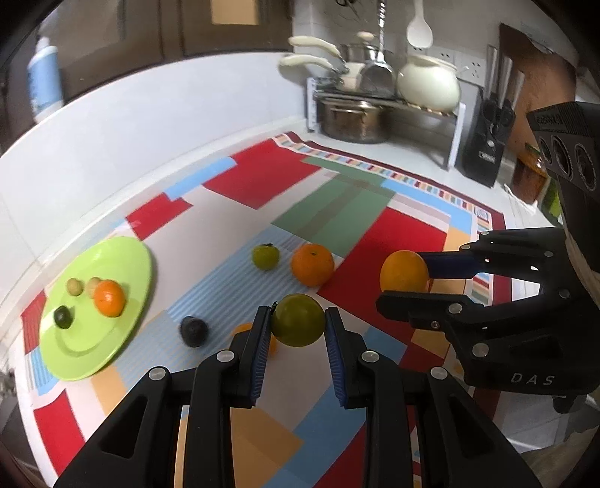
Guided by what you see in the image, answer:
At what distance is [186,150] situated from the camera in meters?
0.37

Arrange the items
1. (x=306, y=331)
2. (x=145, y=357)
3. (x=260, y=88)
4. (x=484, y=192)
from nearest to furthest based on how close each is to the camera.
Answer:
(x=306, y=331) → (x=145, y=357) → (x=484, y=192) → (x=260, y=88)

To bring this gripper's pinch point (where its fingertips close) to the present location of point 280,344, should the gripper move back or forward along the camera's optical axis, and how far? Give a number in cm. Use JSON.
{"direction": "forward", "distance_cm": 5.0}

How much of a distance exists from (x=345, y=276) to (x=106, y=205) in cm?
38.4

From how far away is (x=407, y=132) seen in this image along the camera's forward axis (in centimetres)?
58.2

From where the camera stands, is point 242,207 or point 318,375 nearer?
point 318,375

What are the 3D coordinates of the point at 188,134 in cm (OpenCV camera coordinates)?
(-20.4, -22.5, 35.3)

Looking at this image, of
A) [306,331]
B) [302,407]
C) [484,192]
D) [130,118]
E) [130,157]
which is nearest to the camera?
[306,331]

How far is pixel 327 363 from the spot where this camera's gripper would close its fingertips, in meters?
0.07

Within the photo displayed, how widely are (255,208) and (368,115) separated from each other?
15.04 inches

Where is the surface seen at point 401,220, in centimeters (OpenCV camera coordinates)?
(14.3, -4.6, 29.1)

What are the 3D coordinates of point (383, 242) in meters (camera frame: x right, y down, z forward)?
(0.103, -0.015, 0.262)

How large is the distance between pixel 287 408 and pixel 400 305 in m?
0.11

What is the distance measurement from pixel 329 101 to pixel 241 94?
0.22m

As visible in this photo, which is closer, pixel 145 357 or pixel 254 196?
pixel 145 357

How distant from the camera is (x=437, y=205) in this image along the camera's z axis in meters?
0.32

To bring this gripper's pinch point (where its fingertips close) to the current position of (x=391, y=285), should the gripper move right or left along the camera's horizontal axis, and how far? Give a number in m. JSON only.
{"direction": "right", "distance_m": 0.058}

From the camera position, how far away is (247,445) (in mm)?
120

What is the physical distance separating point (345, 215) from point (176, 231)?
0.24 m

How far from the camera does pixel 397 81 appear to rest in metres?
0.39

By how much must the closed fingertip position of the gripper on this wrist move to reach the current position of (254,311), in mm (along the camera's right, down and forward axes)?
(-39, 17, 73)

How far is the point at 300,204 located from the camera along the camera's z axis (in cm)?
32.2

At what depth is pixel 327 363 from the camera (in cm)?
16.7

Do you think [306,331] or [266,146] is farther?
[266,146]

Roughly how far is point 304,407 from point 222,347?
8.4 centimetres

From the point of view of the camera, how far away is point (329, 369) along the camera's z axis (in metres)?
0.16

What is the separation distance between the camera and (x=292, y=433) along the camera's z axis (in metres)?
0.13
